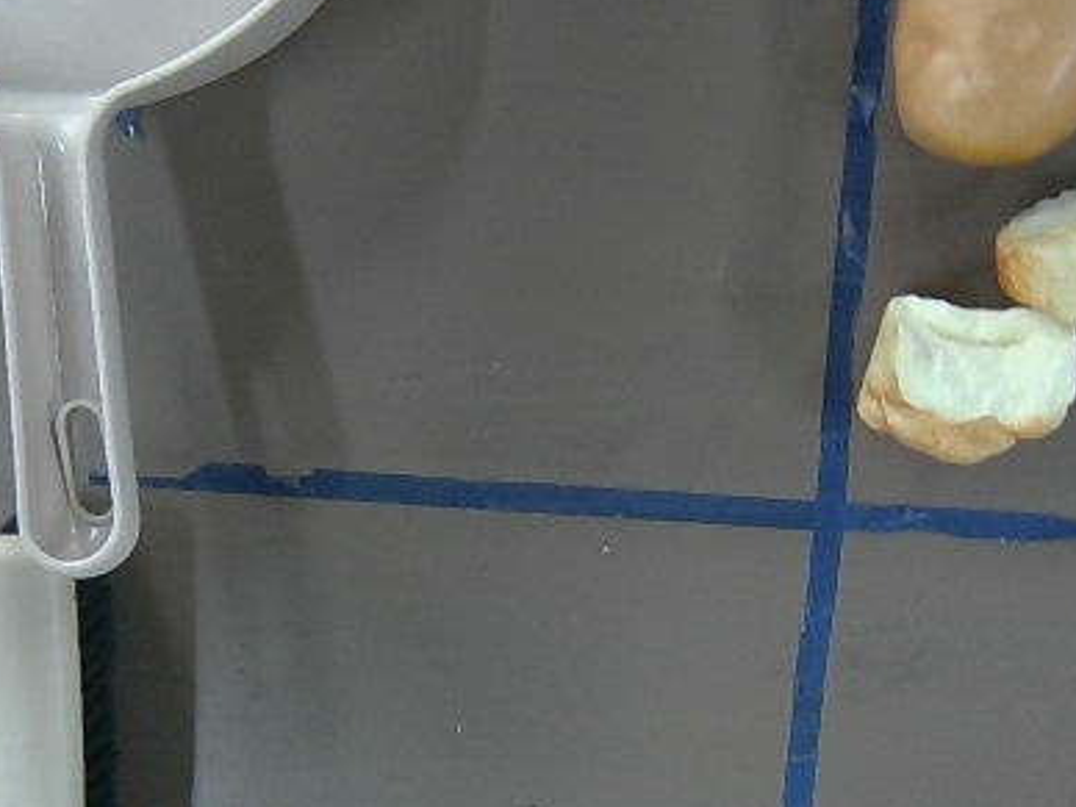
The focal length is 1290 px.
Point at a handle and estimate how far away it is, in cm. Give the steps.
Pixel: (45, 159)
Edges: (38, 118), (75, 574)
Size in the image = √((75 − 38)² + (574 − 118)²) = 457 px
True size ≈ 12.3 cm
Depth = focal length × true size / size in the image = 1290 × 12.3 / 457 = 34.7 cm
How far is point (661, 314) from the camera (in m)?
0.42
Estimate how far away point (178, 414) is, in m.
0.43
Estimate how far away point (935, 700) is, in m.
0.44
